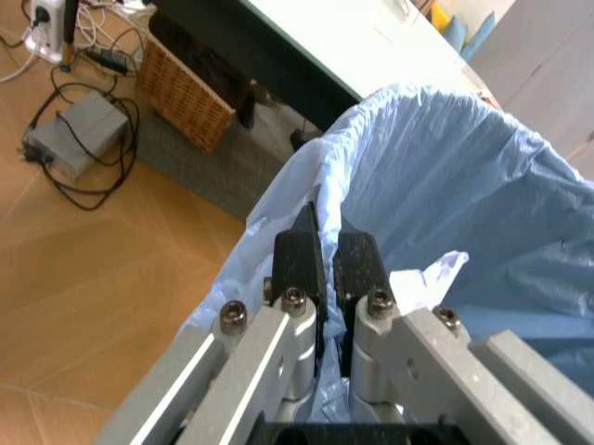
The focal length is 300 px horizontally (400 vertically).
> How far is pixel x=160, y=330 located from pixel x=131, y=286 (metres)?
0.12 metres
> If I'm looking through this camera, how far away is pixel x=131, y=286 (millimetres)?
842 millimetres
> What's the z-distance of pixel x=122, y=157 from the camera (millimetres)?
1011 millimetres
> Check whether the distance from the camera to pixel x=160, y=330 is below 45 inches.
yes
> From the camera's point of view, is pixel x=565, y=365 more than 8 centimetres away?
yes
